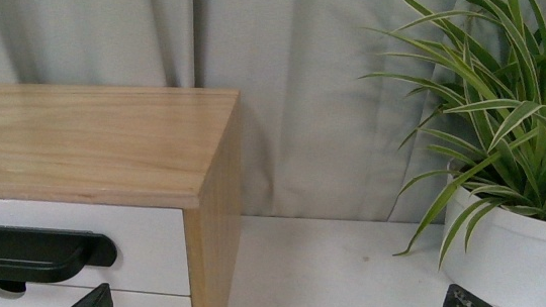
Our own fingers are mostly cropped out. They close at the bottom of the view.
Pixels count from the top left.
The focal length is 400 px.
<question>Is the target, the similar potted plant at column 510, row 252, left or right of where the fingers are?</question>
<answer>right</answer>
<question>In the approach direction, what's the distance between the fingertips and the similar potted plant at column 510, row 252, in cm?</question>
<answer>26.2 cm</answer>
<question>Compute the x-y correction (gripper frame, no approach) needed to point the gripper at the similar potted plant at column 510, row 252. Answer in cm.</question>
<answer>right 27.8 cm / down 18.6 cm</answer>
